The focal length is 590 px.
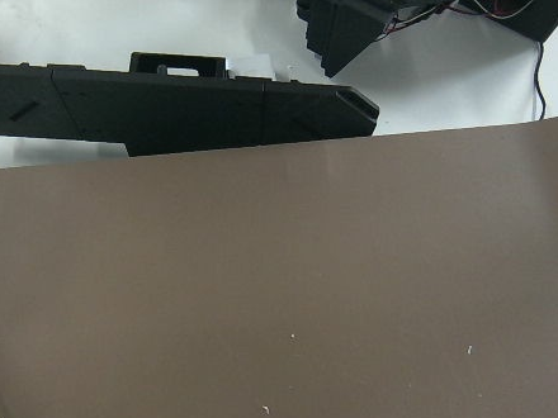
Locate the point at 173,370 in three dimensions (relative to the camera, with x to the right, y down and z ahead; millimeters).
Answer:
(-86, 132, 469)

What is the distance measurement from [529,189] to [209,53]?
0.375m

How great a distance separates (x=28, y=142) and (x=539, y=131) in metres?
0.520

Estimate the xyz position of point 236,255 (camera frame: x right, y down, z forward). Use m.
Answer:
(-0.037, 0.040, 0.508)

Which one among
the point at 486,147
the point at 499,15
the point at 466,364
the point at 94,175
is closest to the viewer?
the point at 466,364

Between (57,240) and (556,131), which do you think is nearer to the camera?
(57,240)

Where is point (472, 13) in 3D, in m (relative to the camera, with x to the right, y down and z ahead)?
(0.232, -0.236, 0.746)

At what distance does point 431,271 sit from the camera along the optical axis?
0.517m

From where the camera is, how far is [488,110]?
69.9 centimetres

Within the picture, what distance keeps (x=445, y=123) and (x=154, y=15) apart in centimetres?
36.2

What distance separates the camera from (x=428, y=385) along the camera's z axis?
481 mm

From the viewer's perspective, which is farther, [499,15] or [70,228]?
[499,15]

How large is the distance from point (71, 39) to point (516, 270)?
0.540m

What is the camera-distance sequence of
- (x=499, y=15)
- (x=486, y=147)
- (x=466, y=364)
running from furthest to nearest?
1. (x=499, y=15)
2. (x=486, y=147)
3. (x=466, y=364)

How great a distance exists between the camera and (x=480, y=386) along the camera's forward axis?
0.484m

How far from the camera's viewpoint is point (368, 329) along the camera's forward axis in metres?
0.494

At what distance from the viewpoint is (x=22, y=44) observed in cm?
68.2

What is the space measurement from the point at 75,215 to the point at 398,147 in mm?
299

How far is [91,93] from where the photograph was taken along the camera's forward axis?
0.521m

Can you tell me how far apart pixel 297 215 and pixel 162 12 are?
342 millimetres

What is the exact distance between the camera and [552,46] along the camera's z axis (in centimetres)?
73.9

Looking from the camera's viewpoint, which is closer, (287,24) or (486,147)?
(486,147)

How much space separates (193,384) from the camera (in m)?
0.466
